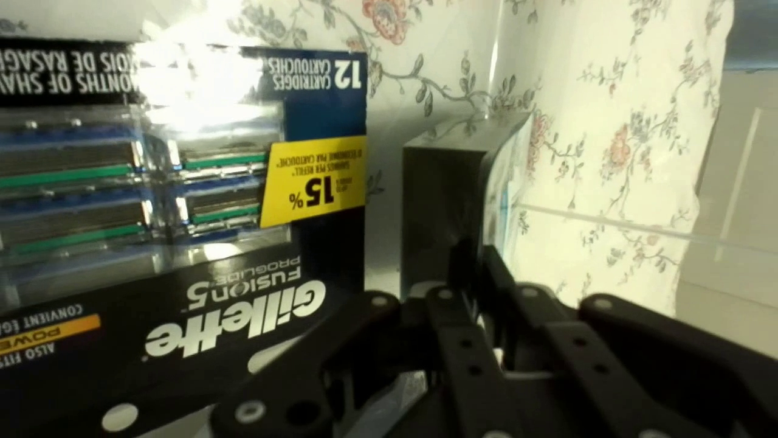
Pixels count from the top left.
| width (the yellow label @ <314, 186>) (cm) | 2.9 |
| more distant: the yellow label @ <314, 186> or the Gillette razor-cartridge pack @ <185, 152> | yellow label |
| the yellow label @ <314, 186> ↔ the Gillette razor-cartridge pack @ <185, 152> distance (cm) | 4.8 |
